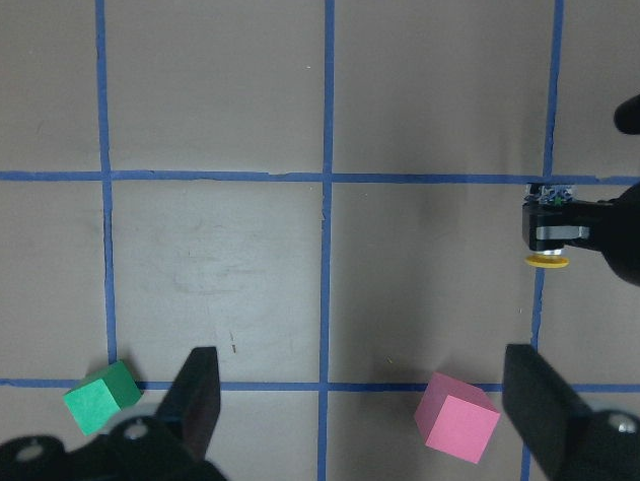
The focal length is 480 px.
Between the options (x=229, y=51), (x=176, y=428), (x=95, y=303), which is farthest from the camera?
(x=95, y=303)

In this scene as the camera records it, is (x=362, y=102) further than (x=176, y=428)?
Yes

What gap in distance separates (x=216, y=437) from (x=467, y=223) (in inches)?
14.70

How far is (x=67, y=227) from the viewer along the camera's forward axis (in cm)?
51.8

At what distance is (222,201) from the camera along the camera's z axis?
20.23 inches

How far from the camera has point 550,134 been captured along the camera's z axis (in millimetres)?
504

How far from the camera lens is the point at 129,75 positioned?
49.8cm

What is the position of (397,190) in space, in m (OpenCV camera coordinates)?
(0.083, -0.054, 0.512)

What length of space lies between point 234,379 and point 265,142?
266 mm

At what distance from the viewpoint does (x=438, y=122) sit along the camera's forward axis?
503 millimetres

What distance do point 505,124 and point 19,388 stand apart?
0.614m

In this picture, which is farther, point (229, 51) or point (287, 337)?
point (287, 337)

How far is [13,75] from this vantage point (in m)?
0.498

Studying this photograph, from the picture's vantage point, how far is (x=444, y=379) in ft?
1.720

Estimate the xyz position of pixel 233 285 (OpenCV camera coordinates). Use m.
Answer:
(-0.095, 0.050, 0.525)

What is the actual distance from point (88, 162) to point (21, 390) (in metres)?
0.271

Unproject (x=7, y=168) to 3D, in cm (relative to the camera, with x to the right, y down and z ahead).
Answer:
(-33.4, -7.7, 51.0)

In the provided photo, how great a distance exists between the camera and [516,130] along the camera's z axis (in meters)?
0.504

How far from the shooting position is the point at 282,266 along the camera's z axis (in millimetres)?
522

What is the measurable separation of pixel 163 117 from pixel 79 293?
0.215 metres

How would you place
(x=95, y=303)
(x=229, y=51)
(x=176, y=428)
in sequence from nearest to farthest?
(x=176, y=428)
(x=229, y=51)
(x=95, y=303)

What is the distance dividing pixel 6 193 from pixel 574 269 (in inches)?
24.62

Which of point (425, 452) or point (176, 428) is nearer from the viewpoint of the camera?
point (176, 428)
